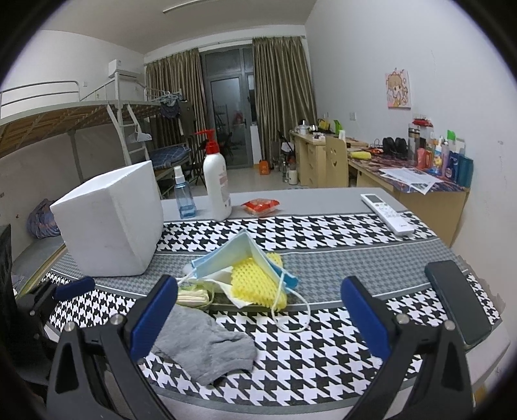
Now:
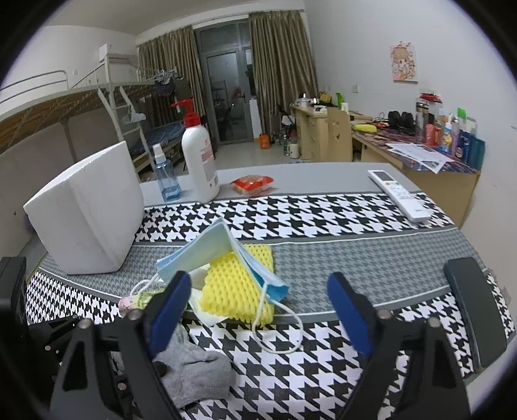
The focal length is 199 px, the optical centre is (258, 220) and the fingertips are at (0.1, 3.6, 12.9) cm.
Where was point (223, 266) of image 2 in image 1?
[244, 267]
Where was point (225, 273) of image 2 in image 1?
[247, 271]
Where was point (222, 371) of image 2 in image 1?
[248, 346]
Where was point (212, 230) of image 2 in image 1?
[236, 239]
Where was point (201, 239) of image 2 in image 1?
[227, 246]
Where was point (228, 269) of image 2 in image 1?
[249, 269]
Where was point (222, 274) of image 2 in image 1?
[245, 272]
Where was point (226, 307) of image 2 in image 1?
[252, 294]
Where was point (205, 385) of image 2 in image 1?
[235, 358]
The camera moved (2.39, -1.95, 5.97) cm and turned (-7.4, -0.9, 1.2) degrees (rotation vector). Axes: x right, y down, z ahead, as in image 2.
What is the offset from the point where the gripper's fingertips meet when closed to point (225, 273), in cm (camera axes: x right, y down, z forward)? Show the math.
Match in image 1: (247, 271)
Lens distortion: small
With the camera's turn undone = (247, 271) rotated by (7.4, 0.9, -1.2) degrees = (251, 244)
Disparity in y = 244 - 273 = -29 px
Pixels from centre = 244 - 220 = 24 px
Depth = (focal length * move down - pixels from centre * move ahead) / disparity = (199 * (-1.95) - 24 * 5.97) / (-29) = (-388.05 - 143.28) / (-29) = -531.33 / (-29) = 18.3 cm
Right of the camera ~ -3.2 cm
Down from the camera ~ 5.1 cm
From the fingertips = (right, down, depth) - fingertips = (-3.2, 5.1, 18.3) - (0.1, 3.6, 12.9) = (-3.3, 1.5, 5.4) cm
Between the fingers? no
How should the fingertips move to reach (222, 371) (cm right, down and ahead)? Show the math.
Match in image 1: (248, 346)
Lens distortion: too large to triangulate
Depth by eye ~ 12.4 cm
Right of the camera ~ -2.9 cm
Down from the camera ~ 12.2 cm
From the fingertips = (right, down, depth) - fingertips = (-2.9, 12.2, 12.4) - (0.1, 3.6, 12.9) = (-3.0, 8.6, -0.5) cm
Between the fingers? no
